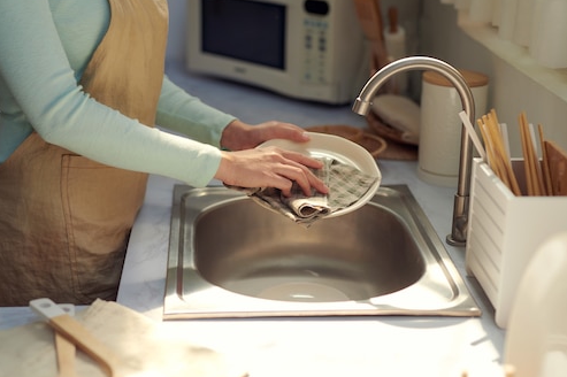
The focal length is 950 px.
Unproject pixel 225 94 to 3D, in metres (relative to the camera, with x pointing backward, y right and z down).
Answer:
(-2.34, -0.14, -0.23)

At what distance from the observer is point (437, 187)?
1707mm

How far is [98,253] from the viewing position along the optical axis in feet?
4.77

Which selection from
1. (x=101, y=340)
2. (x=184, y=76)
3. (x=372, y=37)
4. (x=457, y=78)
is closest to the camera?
(x=101, y=340)

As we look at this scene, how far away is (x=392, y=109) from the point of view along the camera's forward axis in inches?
76.7

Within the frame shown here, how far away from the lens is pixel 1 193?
143 centimetres

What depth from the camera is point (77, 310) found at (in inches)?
47.2

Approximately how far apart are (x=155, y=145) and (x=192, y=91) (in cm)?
112

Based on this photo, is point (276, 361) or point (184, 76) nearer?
point (276, 361)

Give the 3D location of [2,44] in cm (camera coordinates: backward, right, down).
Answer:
(-118, -35, -18)

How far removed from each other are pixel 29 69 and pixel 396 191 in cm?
72

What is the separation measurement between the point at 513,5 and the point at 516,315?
0.72 m

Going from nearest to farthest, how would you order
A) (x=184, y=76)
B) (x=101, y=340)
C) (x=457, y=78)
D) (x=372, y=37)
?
1. (x=101, y=340)
2. (x=457, y=78)
3. (x=372, y=37)
4. (x=184, y=76)

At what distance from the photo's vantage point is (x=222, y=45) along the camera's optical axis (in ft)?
7.85

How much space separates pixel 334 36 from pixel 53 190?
0.95 meters

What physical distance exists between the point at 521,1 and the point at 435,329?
55 cm

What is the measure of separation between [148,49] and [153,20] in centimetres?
4

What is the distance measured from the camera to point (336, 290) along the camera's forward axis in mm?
1625

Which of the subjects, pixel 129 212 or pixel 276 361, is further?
pixel 129 212

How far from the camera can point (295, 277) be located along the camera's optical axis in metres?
1.66

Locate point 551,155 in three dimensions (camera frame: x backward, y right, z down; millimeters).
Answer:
(-1207, 339, -42)

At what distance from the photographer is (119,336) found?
1.08m

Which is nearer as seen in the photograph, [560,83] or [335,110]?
[560,83]
